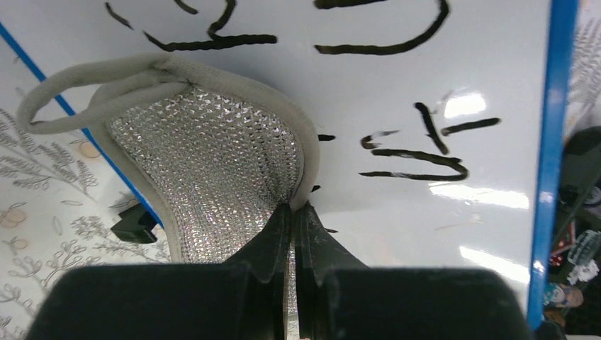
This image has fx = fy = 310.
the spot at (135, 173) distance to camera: 134 millimeters.
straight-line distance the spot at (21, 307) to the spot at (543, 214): 315 millimeters.
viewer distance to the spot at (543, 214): 128 millimeters.
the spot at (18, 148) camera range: 174 millimeters.
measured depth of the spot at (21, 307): 208 millimeters.
